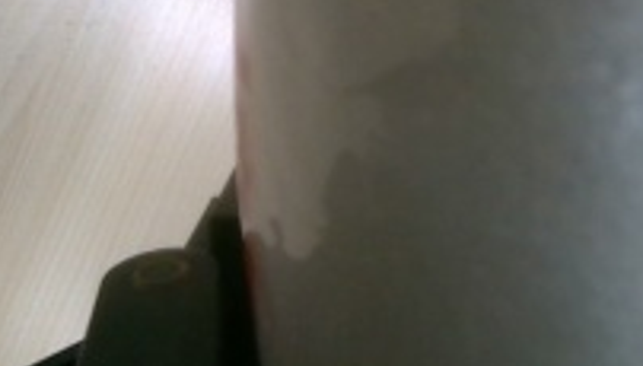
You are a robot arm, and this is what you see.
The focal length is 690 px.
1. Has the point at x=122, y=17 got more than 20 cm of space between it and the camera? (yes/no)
Yes.
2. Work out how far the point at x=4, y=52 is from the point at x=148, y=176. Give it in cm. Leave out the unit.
13.3
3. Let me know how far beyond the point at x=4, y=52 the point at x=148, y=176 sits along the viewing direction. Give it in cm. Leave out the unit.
12.7
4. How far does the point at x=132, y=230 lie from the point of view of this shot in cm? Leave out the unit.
36.4
